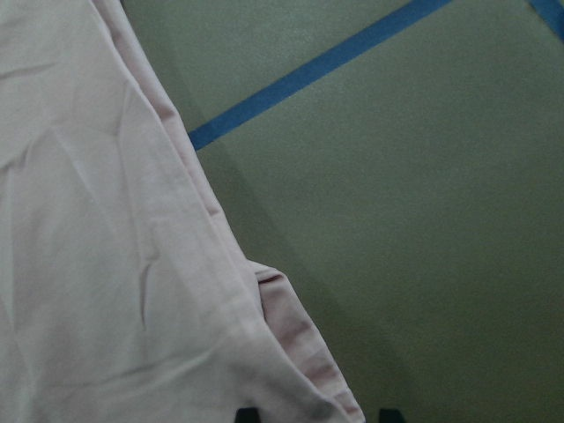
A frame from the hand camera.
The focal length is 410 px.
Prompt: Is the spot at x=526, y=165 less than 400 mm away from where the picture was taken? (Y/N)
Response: Y.

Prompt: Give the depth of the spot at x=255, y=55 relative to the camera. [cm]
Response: Maybe 19.6 cm.

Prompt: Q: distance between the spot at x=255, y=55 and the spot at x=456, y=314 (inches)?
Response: Best guess: 5.7 in.

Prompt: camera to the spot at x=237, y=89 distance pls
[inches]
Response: 7.6 in or so.

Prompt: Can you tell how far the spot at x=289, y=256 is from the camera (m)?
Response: Depth: 0.174 m.

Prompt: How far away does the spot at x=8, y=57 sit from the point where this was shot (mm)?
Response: Looks like 213 mm.

